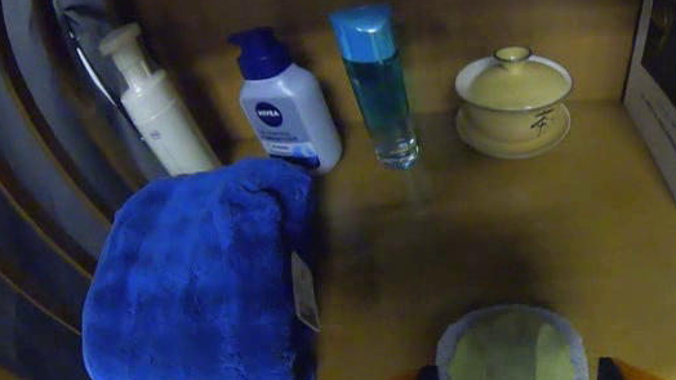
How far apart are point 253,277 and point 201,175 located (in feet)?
0.435

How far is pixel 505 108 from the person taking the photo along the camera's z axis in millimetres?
257

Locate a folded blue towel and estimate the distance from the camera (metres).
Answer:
[207, 287], 0.221 metres

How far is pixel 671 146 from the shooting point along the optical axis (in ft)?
0.731

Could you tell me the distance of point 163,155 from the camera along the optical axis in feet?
1.091

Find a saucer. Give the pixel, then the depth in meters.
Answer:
(514,148), 0.285 meters

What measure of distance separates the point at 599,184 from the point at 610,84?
12.9cm

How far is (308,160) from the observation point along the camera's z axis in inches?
13.24

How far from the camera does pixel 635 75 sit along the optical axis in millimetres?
271

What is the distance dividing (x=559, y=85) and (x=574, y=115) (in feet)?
0.276

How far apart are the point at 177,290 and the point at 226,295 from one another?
40 mm

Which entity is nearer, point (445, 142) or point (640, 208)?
point (640, 208)

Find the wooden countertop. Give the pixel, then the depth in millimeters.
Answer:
(663, 267), 193 millimeters

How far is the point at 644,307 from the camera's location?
7.16 inches

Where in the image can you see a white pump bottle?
(156,106)

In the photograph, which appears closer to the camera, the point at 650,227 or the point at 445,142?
the point at 650,227

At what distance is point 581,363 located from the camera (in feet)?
0.507

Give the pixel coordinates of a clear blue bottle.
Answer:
(377, 88)

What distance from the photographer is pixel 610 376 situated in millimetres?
104

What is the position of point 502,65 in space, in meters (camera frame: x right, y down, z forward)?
(0.112, -0.106, 0.277)

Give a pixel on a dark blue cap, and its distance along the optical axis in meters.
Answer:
(263, 54), 0.271 meters

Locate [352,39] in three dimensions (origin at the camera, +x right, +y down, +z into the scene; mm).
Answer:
(2, -102, 241)

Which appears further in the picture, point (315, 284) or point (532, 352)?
point (315, 284)
